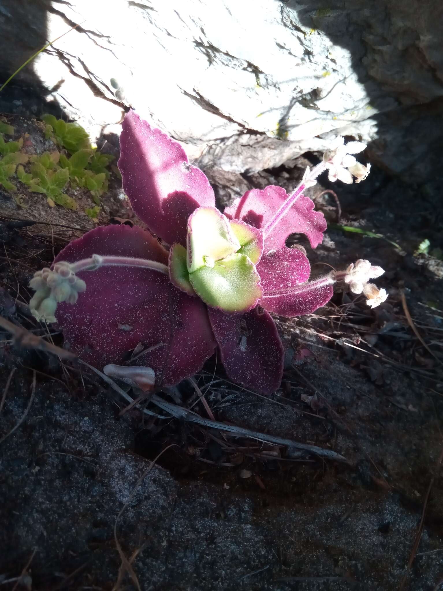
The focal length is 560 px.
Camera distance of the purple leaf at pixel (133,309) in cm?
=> Approximately 18.9 cm
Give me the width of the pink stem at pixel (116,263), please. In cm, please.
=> Approximately 0.3 cm
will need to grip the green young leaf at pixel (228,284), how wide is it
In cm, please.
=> Approximately 2.0 cm
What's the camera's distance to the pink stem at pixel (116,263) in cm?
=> Approximately 18.2 cm
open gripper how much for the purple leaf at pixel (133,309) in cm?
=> Approximately 4.0 cm
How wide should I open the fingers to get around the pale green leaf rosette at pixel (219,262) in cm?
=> Approximately 3.3 cm
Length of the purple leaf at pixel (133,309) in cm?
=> Approximately 6.1 cm
